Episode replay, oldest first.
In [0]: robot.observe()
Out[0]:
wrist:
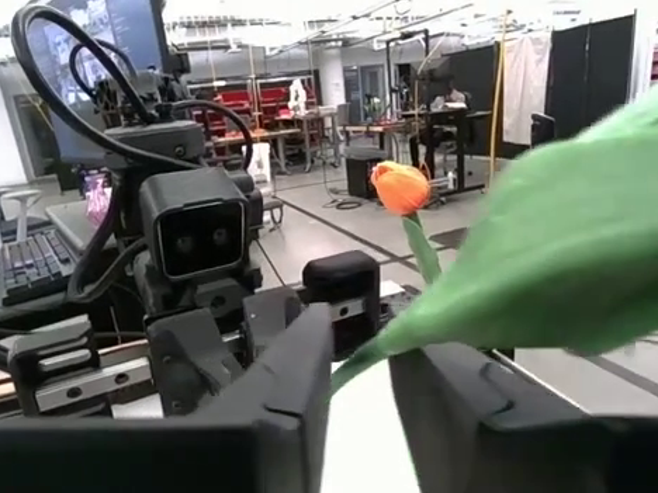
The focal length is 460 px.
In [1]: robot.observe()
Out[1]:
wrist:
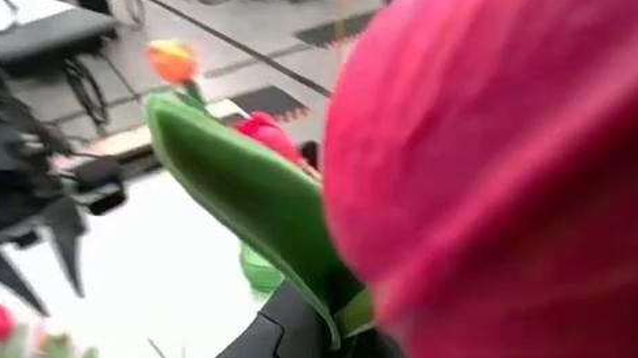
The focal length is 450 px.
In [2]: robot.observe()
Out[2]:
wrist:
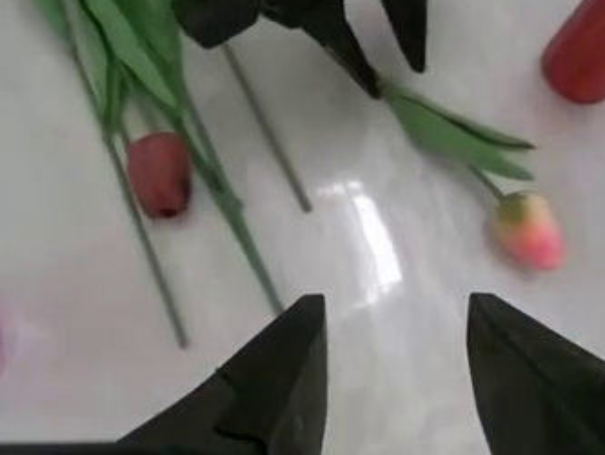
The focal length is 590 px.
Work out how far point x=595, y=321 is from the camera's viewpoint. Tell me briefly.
About 0.34 meters.

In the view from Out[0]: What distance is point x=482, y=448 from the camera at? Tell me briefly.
Looks like 0.06 meters.

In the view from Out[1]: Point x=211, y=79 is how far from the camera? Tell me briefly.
Close to 3.22 meters.

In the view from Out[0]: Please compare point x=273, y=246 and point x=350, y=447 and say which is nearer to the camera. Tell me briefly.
Point x=350, y=447, it seems.

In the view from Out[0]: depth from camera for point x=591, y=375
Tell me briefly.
2.05 meters from the camera.

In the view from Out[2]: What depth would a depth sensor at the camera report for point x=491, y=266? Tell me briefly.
Roughly 0.34 meters from the viewpoint.

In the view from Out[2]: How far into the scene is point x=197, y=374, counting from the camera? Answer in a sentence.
The depth is 0.32 meters.

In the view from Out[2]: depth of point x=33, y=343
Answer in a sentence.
That's 0.32 meters.

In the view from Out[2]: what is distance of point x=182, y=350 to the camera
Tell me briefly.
0.32 meters.

